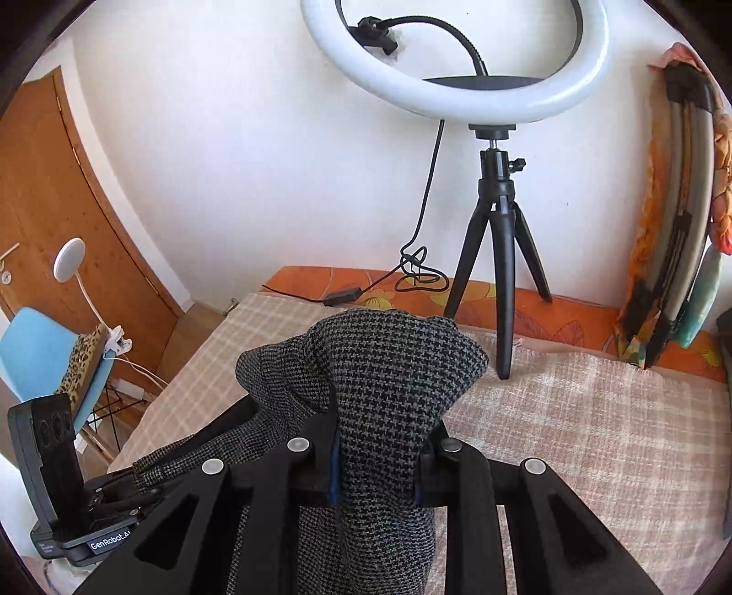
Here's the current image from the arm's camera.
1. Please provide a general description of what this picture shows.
The picture shows a black gripper holding a dark, checked piece of fabric above a surface covered with a beige plaid cloth, with a ring light on a black stand, a white wall, a wooden door and a light blue chair in the background.
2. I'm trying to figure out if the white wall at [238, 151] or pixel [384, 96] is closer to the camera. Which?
pixel [384, 96]
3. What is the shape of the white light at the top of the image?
The white light is ring-shaped.
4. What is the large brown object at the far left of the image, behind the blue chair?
The large brown object is a wooden door.
